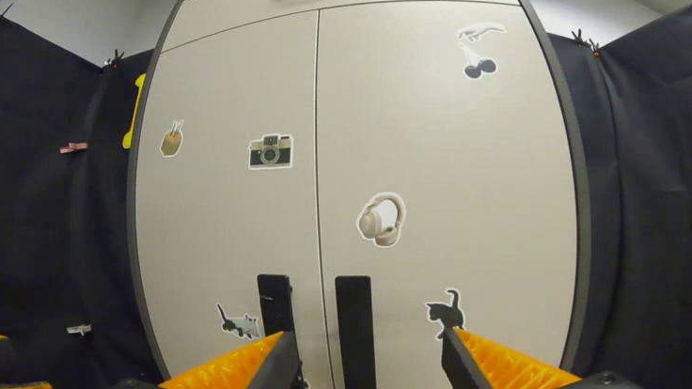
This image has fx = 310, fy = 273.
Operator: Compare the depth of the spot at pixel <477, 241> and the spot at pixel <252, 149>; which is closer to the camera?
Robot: The spot at pixel <477, 241> sits closer.
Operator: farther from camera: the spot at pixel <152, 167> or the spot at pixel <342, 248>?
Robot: The spot at pixel <152, 167> is the farther one.
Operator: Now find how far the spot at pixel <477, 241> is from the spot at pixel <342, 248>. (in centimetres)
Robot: Close to 11.9 cm.
